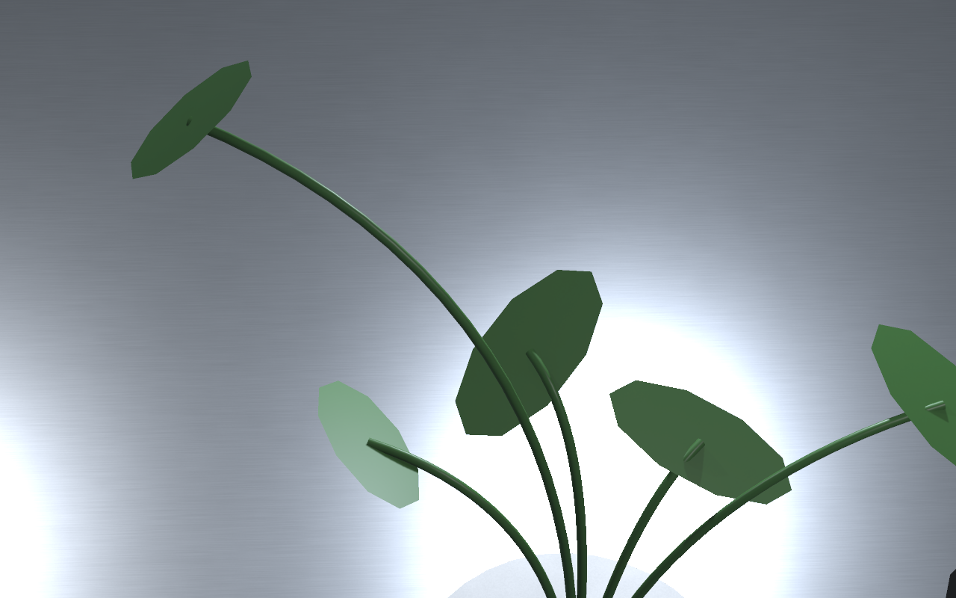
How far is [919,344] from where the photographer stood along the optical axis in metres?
1.006

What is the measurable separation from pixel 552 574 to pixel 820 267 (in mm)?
357

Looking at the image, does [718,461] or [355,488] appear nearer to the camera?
[718,461]

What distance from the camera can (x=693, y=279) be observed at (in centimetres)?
138.8

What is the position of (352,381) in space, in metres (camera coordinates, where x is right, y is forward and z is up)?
(-0.068, 1.331, -0.044)

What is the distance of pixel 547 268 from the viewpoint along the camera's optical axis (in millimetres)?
1386

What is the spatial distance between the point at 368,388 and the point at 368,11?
0.911 ft

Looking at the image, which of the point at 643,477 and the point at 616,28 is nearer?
the point at 643,477

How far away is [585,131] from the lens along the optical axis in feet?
4.754

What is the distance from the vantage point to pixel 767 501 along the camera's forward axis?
100.1 centimetres

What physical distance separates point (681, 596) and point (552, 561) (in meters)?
0.060

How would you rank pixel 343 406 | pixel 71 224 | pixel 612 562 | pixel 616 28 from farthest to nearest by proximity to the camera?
pixel 616 28 > pixel 71 224 > pixel 612 562 > pixel 343 406

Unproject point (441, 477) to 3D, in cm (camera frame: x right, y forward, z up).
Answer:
(-1.4, 97.2, -7.0)

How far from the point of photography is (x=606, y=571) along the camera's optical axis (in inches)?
43.93

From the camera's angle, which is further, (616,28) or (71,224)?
(616,28)

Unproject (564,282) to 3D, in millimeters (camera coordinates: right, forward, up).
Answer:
(34, 975, 6)

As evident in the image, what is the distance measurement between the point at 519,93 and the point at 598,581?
0.432 meters

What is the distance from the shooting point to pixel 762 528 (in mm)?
1291

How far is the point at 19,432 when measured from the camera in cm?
129.7

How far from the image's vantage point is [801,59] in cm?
149.5

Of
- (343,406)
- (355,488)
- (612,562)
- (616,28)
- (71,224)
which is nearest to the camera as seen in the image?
(343,406)

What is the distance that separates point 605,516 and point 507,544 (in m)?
0.055

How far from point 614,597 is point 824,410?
0.274m
